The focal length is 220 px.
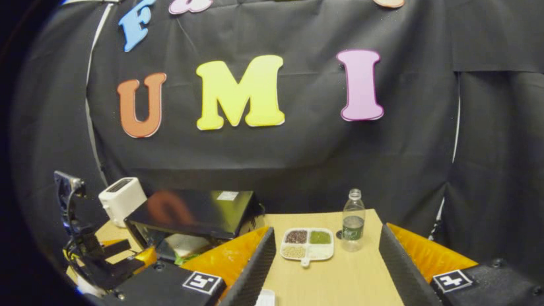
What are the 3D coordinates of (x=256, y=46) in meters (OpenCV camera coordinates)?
(-0.079, -0.444, 0.705)

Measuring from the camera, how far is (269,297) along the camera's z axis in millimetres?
389

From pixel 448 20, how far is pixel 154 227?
4.257 feet

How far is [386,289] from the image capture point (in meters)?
0.35

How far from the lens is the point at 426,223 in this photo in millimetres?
764

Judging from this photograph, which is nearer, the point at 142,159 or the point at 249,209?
the point at 249,209

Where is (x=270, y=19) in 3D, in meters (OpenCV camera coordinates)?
(-0.040, -0.570, 0.664)

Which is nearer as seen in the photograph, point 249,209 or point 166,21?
point 249,209

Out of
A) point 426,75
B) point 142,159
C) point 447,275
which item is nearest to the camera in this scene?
point 447,275

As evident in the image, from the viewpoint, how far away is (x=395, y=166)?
72.6cm

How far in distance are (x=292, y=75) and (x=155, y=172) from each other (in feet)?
2.50

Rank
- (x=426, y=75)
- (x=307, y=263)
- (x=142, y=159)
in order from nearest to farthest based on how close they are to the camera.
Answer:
(x=307, y=263)
(x=426, y=75)
(x=142, y=159)

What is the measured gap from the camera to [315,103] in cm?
72.1

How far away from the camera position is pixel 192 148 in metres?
0.82

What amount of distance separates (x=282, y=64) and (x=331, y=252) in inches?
28.13

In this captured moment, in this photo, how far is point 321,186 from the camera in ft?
2.62

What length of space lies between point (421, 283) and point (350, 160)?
73.2cm

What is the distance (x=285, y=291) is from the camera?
0.41 meters

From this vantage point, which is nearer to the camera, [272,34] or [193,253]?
[193,253]

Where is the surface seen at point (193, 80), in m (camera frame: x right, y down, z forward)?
(-0.322, -0.309, 0.754)

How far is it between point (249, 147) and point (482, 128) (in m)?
0.88

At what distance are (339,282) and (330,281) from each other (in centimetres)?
2.1

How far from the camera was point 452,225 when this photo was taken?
2.054 feet
